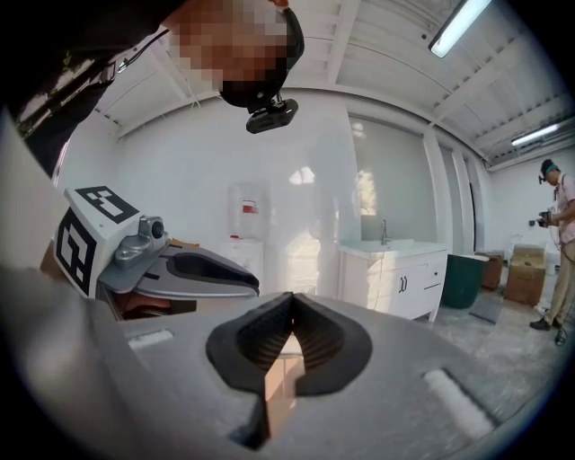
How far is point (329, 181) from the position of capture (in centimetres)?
139.1

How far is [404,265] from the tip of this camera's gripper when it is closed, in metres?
1.199

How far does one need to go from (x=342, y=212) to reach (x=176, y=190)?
2.007m

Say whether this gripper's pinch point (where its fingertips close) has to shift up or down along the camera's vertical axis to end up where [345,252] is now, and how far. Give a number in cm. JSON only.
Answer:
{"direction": "down", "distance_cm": 18.2}

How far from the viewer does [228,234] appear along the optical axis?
1.135 metres

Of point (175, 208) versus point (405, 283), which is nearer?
point (405, 283)

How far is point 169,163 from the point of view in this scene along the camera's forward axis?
137.4 cm

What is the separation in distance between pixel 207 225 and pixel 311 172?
1286 mm

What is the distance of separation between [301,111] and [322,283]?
208.4 cm

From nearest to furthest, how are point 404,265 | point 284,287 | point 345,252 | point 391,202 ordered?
point 404,265 < point 345,252 < point 284,287 < point 391,202

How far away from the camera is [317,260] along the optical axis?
1.370 metres

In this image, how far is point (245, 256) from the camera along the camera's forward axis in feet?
3.433

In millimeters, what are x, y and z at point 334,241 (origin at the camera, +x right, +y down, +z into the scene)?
(474, 149, 1377)

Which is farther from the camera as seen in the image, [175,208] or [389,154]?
[389,154]

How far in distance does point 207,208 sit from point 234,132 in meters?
0.986

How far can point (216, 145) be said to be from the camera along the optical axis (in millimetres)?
1385

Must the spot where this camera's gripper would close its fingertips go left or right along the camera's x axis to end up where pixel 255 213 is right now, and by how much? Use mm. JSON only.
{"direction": "left", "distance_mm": 294}

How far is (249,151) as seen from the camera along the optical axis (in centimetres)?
138.6

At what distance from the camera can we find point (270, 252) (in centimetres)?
136.5

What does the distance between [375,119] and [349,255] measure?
7.198 feet

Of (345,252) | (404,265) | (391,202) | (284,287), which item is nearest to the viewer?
(404,265)

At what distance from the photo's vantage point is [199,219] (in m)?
1.364

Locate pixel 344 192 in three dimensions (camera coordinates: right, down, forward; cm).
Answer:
(60.0, -37.6, 139.2)

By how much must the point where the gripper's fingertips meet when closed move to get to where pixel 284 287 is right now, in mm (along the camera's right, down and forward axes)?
(-49, 594, 1253)

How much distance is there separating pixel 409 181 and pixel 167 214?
3.401 m

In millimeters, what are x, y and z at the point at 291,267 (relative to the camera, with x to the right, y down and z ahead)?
(20, 417, 1365)
